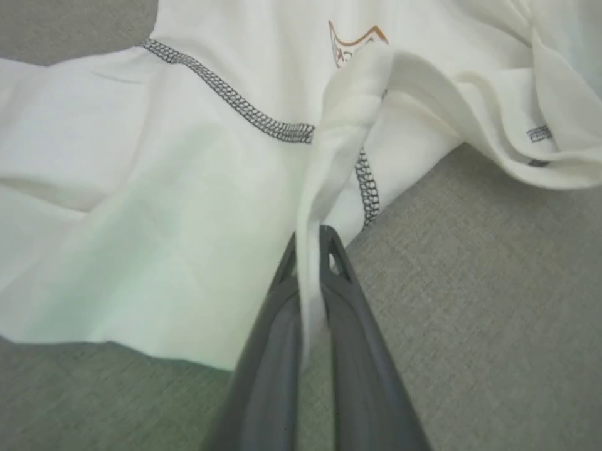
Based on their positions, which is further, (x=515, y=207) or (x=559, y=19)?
(x=559, y=19)

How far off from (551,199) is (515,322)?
0.238ft

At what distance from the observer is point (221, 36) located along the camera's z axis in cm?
17.8

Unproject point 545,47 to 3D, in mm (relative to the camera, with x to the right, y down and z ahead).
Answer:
(149, -109, 177)

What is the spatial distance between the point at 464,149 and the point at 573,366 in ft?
0.374

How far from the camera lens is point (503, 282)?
0.436ft

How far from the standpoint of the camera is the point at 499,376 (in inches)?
4.73

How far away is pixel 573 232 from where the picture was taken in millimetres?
147

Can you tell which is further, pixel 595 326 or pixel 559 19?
pixel 559 19

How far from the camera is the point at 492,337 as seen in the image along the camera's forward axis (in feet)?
0.408

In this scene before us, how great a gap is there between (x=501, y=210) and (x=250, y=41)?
0.542ft

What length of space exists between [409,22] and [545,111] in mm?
99

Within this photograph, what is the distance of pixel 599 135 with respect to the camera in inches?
6.15

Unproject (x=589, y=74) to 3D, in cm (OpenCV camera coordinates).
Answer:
(18.0, -9.4, 18.0)

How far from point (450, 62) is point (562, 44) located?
69mm

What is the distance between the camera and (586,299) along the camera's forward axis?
0.449ft

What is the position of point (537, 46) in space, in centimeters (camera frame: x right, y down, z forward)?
(14.5, -11.0, 17.9)

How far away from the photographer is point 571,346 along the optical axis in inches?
5.12

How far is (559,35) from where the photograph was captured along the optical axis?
0.583 feet
